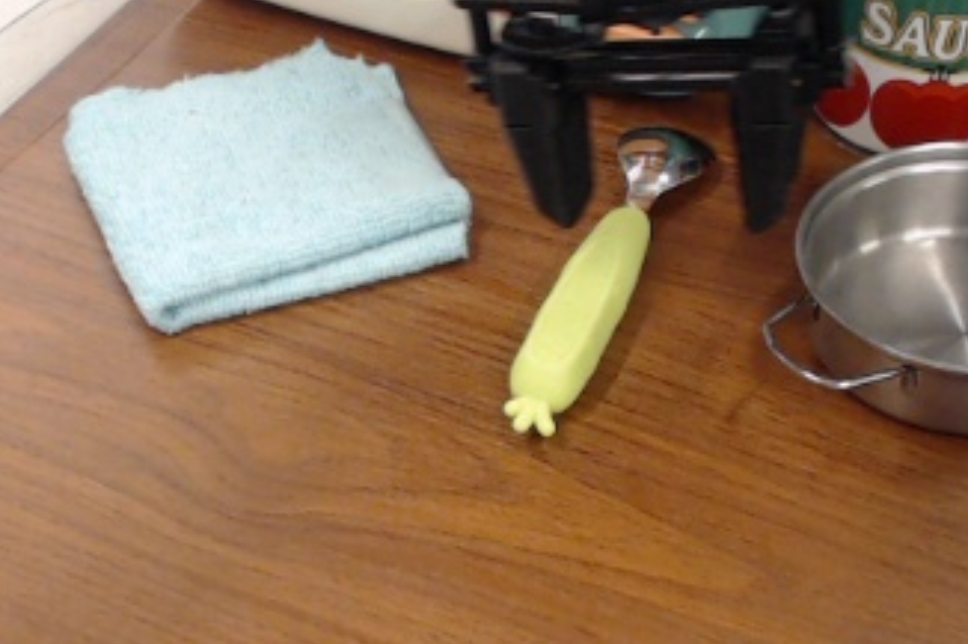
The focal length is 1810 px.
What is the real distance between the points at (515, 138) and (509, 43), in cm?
2.5
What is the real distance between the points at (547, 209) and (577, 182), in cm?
1.3
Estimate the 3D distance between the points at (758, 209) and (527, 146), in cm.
6.4
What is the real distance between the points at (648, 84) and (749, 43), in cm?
2.8
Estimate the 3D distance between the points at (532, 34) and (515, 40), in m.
0.005
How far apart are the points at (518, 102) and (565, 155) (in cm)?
2.3
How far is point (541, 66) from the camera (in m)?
0.470
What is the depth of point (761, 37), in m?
0.451
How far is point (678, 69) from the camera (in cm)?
46.4
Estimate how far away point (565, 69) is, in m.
0.475
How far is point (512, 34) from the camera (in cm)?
47.2
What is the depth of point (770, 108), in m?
0.453
